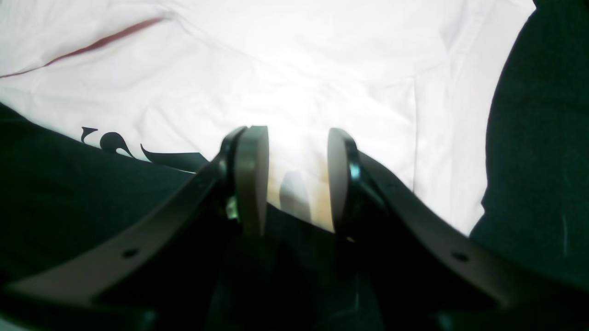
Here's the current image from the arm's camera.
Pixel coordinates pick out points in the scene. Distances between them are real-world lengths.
The distance from the spot at pixel (386, 122) to the spot at pixel (413, 92) is 1 inch.
In the real scene, the spot at pixel (460, 157) and the spot at pixel (566, 157) are separated by 2 inches, point to point.
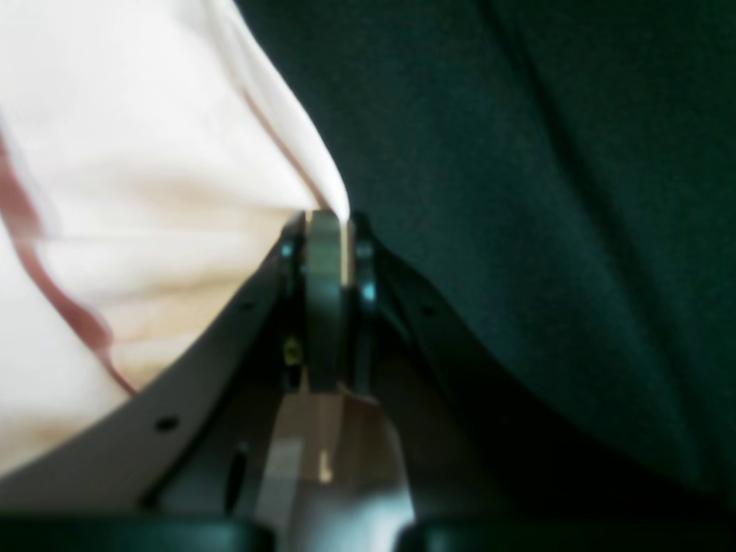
The distance from the spot at pixel (30, 141) to the spot at pixel (698, 45) is 8 inches.
In the real scene, the spot at pixel (223, 218) and the spot at pixel (409, 27) are separated by 3 inches, point to point.
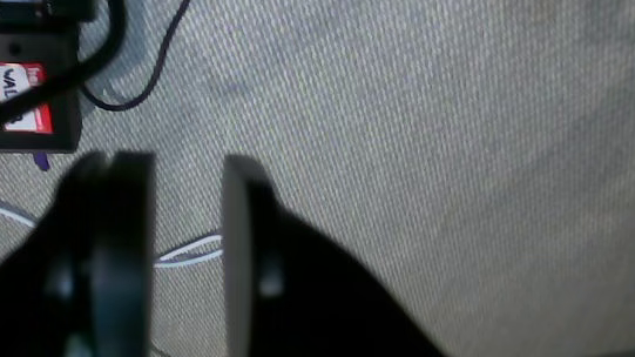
The distance from the spot at pixel (451, 255) to the spot at pixel (95, 36) is 19 inches.
In the real scene, the spot at pixel (540, 72) and the spot at pixel (512, 86) are separated by 1 inch, point to point.
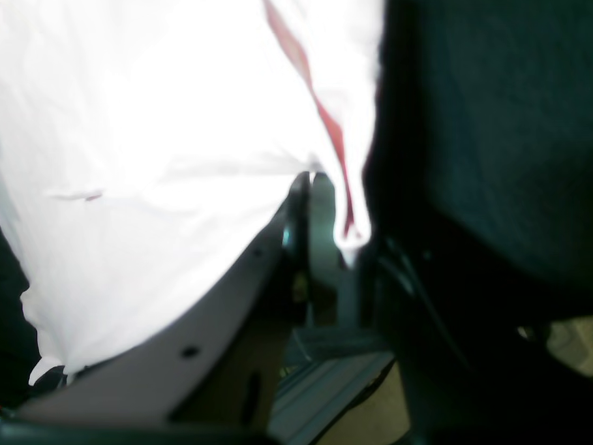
The distance from the spot at pixel (452, 29) to the spot at pixel (449, 121) is 1 inch.
In the real scene, the spot at pixel (415, 23) and the spot at pixel (323, 211) are separated by 2 inches, point to point.
